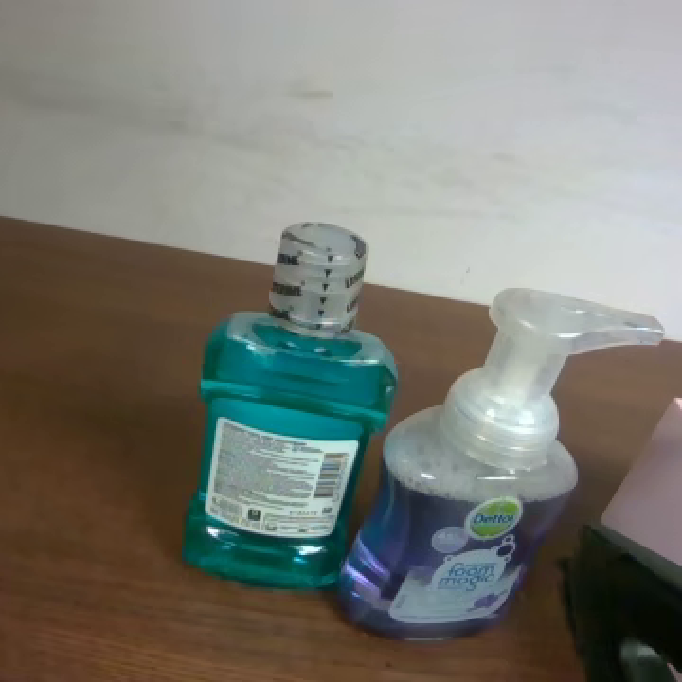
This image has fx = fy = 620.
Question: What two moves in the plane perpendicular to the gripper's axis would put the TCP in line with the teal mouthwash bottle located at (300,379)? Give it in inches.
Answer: It's 0.4 inches to the right and 1.7 inches down.

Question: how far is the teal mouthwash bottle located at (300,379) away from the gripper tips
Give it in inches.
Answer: It's 5.5 inches.

